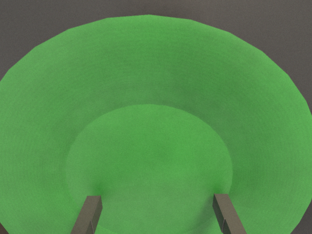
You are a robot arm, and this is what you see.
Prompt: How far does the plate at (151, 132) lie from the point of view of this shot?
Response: Estimated at 102 mm.

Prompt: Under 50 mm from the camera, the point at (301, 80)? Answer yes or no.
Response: No.

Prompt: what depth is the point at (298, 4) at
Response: About 83 mm from the camera.

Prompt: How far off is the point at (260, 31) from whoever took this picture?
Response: Maybe 87 mm.

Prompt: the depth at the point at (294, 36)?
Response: Around 87 mm.

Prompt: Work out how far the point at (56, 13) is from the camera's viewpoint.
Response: It's about 84 mm away.

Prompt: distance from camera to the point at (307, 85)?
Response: 96 mm from the camera.

